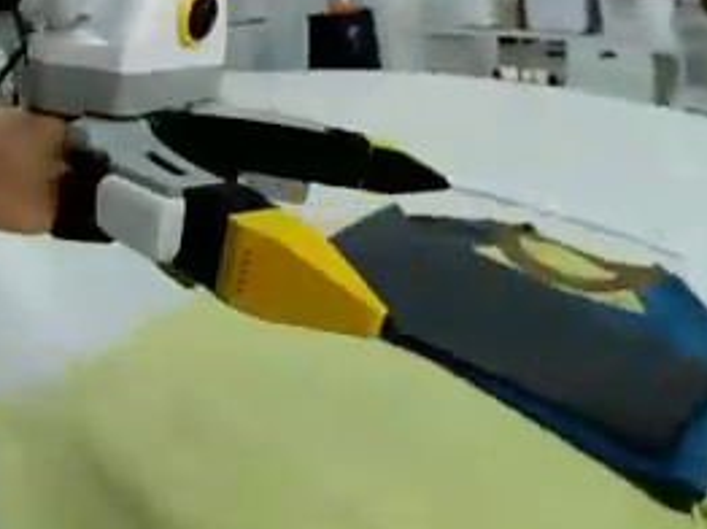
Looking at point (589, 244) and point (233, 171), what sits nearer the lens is point (233, 171).
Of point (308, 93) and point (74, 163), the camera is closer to point (74, 163).
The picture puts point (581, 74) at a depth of 213.8 centimeters.
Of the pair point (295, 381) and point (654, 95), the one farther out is point (654, 95).
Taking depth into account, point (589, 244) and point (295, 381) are 27.3 centimeters apart.
